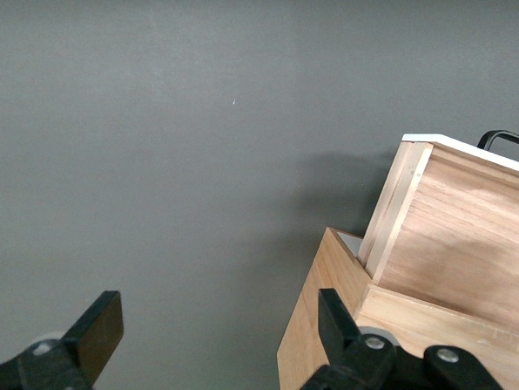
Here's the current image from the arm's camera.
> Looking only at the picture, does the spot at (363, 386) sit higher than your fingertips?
no
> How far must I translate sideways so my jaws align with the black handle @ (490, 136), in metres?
right: 0.297
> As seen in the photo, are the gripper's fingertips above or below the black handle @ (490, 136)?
below
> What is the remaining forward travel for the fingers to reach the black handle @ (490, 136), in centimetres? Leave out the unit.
23.3
